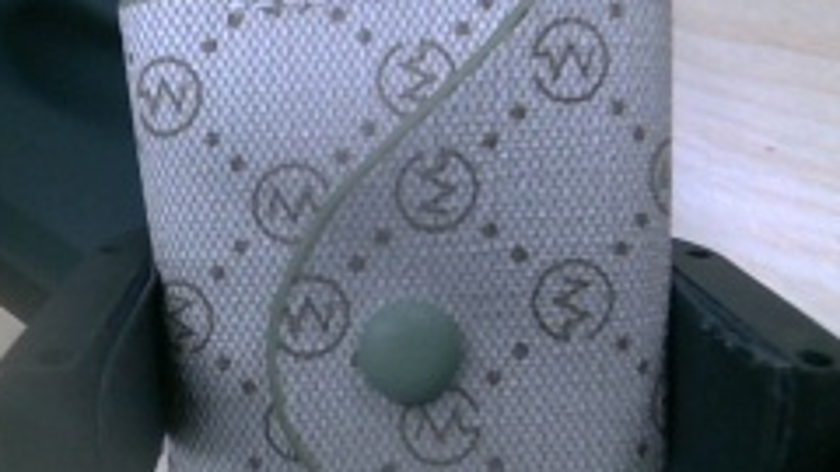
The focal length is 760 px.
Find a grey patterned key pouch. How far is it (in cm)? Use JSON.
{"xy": [404, 113], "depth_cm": 7.6}
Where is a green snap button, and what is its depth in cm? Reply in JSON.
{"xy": [407, 354], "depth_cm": 7.7}
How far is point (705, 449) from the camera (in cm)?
7.8
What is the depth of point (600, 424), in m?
0.079
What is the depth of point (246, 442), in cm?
8.3
